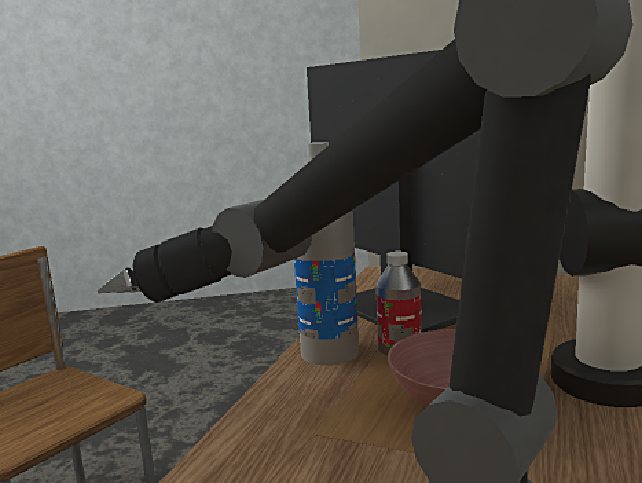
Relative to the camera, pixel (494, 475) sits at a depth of 435 millimetres.
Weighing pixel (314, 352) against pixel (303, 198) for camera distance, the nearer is pixel (303, 198).
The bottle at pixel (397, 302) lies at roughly 850 millimetres from the camera.
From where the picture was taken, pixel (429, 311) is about 1015 millimetres away.
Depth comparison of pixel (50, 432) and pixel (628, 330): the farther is pixel (50, 432).
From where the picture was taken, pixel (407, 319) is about 857 millimetres away.
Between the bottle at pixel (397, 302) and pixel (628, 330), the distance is 295 millimetres.
